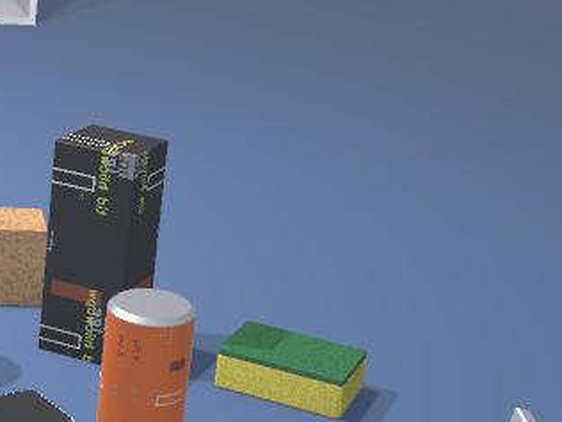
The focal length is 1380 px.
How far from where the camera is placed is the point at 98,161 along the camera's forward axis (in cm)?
115.0

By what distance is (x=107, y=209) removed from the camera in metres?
1.16

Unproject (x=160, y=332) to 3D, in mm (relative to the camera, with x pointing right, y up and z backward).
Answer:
(-87, -87, -999)

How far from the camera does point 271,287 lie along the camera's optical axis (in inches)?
56.37

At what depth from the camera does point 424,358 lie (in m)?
1.31

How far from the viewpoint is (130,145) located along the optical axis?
1.17 m

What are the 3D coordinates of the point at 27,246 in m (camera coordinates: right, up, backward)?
(-0.237, -0.033, -1.284)

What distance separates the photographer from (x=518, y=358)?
4.384ft

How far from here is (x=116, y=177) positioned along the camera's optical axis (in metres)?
1.15

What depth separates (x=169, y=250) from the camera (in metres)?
1.50

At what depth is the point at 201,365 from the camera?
122.7 cm

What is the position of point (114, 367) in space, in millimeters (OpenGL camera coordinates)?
(-122, -115, -1015)
